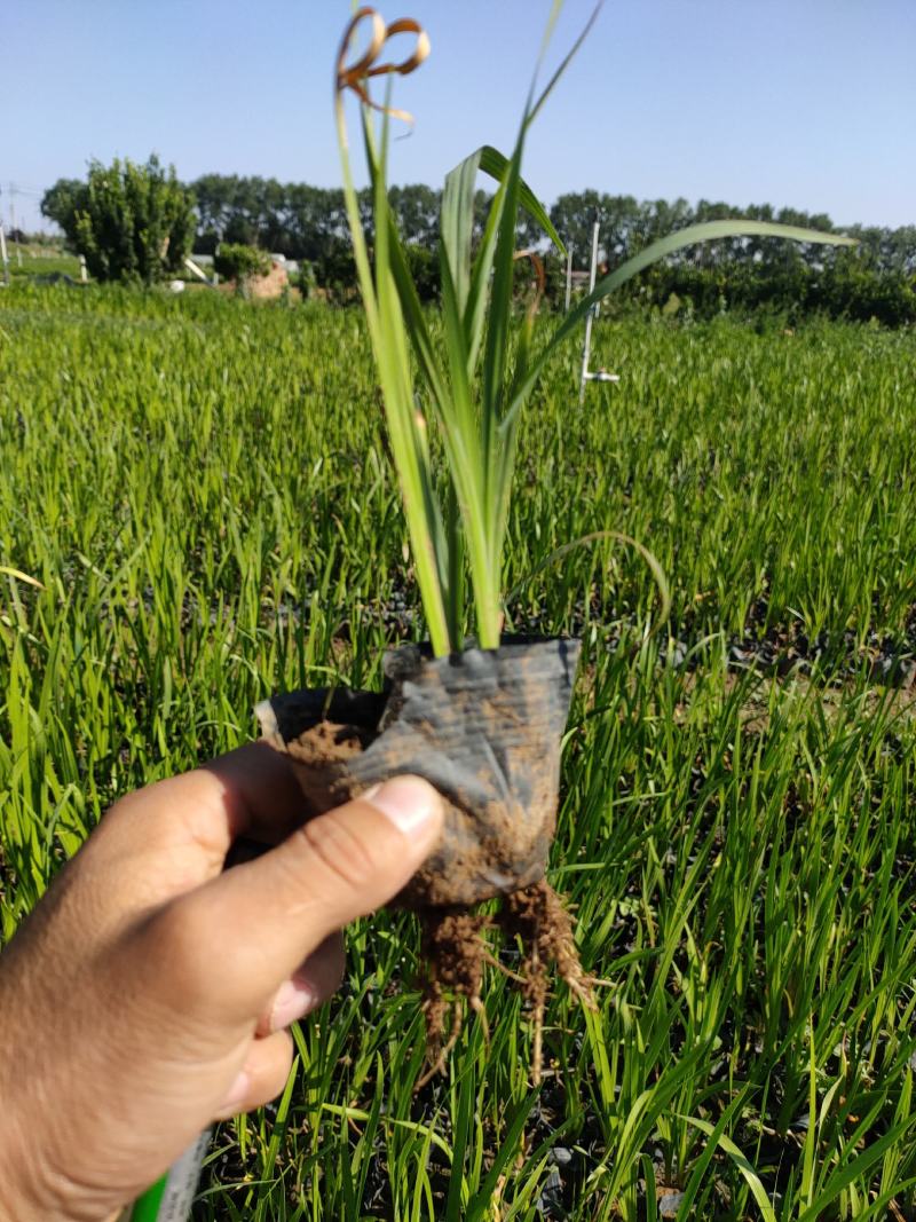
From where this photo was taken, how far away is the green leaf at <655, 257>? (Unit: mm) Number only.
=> 281
